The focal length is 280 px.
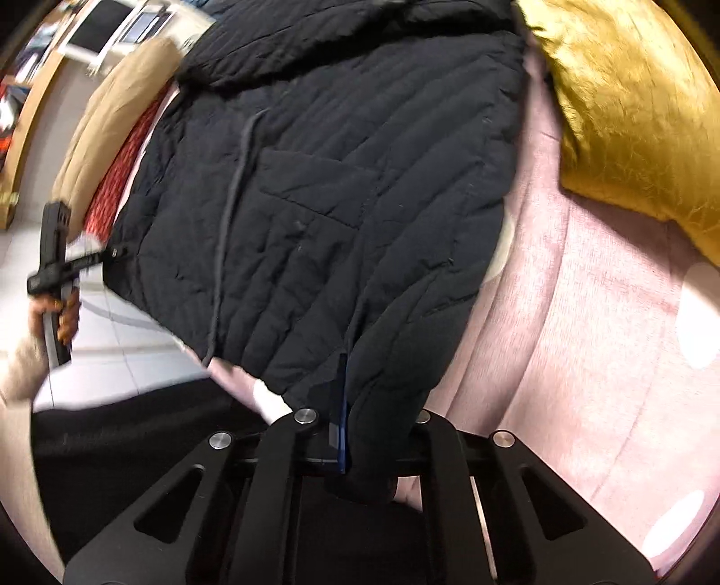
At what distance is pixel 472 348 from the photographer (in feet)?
0.513

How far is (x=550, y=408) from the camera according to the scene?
12.8 centimetres

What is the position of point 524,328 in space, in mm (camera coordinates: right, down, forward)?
(100, 22, 143)

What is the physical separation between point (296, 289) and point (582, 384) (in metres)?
0.198

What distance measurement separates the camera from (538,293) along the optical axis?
141 millimetres

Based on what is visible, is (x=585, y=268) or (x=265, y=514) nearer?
(x=265, y=514)

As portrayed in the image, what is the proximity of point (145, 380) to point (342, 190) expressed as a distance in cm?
84.7

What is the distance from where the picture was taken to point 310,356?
177 millimetres

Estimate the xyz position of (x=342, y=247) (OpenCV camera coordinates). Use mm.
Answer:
(-10, -28, 175)

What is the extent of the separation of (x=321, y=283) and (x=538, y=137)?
0.633 feet

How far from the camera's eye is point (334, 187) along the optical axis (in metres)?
0.177

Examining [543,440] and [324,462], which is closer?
[324,462]

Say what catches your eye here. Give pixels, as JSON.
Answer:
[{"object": "yellow cushion", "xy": [630, 104]}]

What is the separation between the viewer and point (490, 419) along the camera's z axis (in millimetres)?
145

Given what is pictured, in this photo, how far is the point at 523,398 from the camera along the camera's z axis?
0.451ft

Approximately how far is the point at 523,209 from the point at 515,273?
0.140 ft

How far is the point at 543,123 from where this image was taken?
5.59 inches

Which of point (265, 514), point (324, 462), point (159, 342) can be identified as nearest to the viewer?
point (265, 514)
